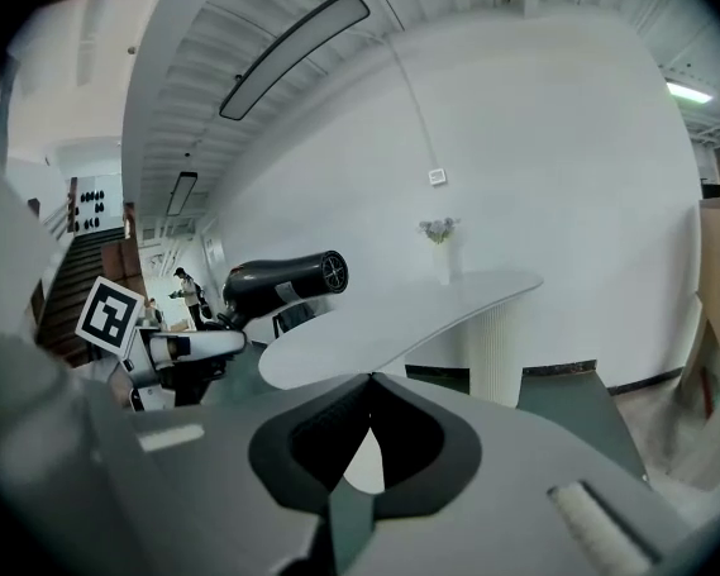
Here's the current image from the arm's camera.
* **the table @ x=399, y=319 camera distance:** 0.6 meters
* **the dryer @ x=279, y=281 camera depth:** 0.2 meters
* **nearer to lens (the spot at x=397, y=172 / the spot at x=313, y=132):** the spot at x=397, y=172
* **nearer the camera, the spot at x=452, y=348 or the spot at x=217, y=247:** the spot at x=452, y=348
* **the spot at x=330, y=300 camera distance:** 1.7 meters
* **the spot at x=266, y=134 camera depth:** 1.6 meters
